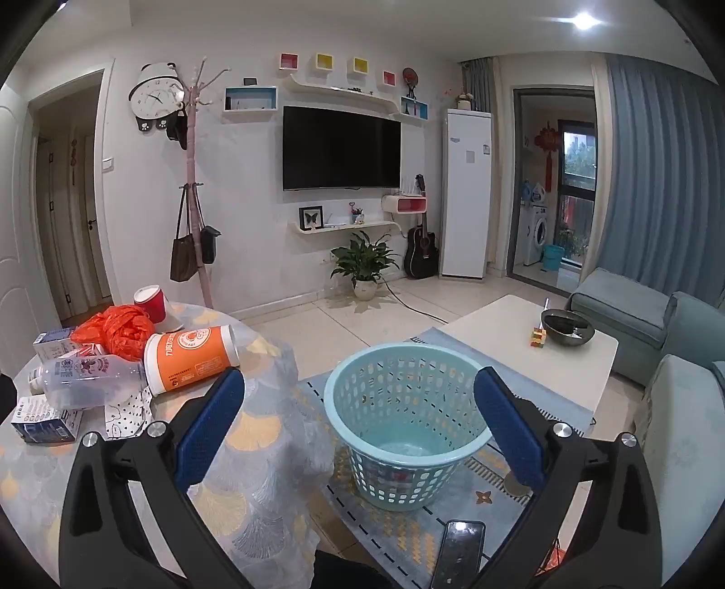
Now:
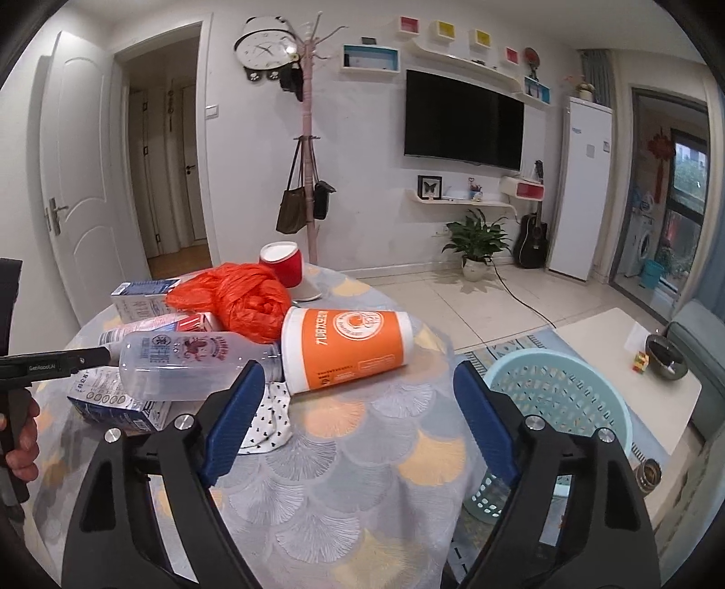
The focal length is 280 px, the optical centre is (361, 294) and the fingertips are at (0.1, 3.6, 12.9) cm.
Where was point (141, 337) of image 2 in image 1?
[54, 362]
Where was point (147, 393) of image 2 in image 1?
[63, 405]
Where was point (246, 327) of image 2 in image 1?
[122, 351]
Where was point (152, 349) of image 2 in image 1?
[61, 368]
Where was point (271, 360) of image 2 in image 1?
[138, 371]
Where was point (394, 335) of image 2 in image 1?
[218, 342]
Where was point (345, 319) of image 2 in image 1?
[185, 336]
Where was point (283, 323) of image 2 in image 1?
[146, 345]
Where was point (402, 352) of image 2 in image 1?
[226, 354]
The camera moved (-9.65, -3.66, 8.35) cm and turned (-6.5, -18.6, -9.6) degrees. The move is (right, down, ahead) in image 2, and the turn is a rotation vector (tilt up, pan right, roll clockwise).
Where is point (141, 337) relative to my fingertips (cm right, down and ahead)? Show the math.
Same point in image 1: (54, 362)
Lens distortion: too large to triangulate
Depth by eye ≈ 17.6 cm
Right of the camera ≈ -18.2 cm
Down from the camera ≈ 3.5 cm
Offset = (right, down, depth) - fingertips = (-18.2, 3.5, 17.6) - (0.1, 3.6, 12.9) = (-18.3, -0.1, 4.7) cm
Between the fingers? no
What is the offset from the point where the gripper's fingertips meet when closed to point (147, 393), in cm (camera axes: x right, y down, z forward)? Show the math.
Same point in image 1: (63, 405)
Lens distortion: large, but it mostly cancels out here
Corrected for the turn = (63, 405) rotated by (6.5, 18.6, 9.6) degrees = (207, 318)
Shift in y = 318 - 393 = -75 px
Pixels from centre = 318 - 294 = 24 px
Depth = (focal length · move down - pixels from centre · move ahead) / shift = (280 · (-3.66) - 24 · 8.35) / (-75) = (-1024.8 - 200.4) / (-75) = -1225.2 / (-75) = 16.3 cm
Right of the camera ≈ -17.0 cm
Down from the camera ≈ 7.8 cm
Offset = (right, down, depth) - fingertips = (-17.0, 7.8, 16.3) - (0.1, 3.6, 12.9) = (-17.1, 4.2, 3.4) cm
Between the fingers? no
